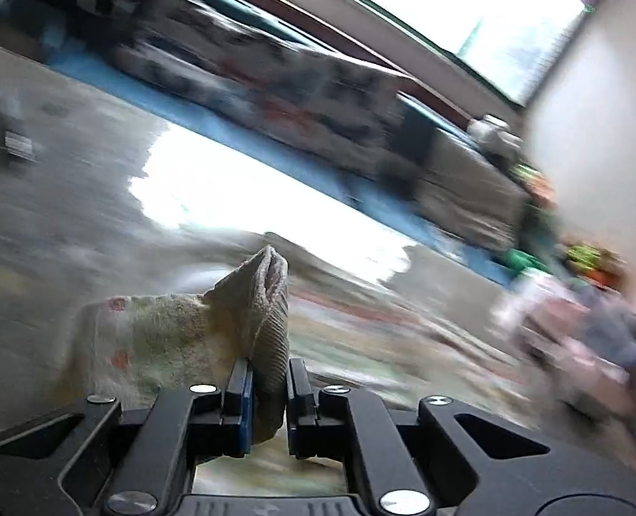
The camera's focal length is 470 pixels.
Can you tell how far the spot at x=625, y=89 is from the camera, in centimeters?
218 centimetres

How far is the spot at x=80, y=311 from me, looking through this camera, in centimeters?
25 centimetres

Tell me how far into the scene the spot at x=179, y=408 sits, measured from the camera. I need it in centimeters.
9 centimetres

Report the depth value at the spot at x=398, y=173. I need it in centimeters.
212 centimetres

At what distance from the camera does the spot at x=431, y=57 appear, in centimeters?
260 centimetres

the spot at x=377, y=17 vs the spot at x=149, y=222, which is further away
the spot at x=377, y=17

distance from the spot at x=431, y=57 to the spot at x=149, y=222, in centimeters?
267 centimetres

How far is it from the spot at x=80, y=311 over to the spot at x=179, y=408, in centimeters?
19 centimetres

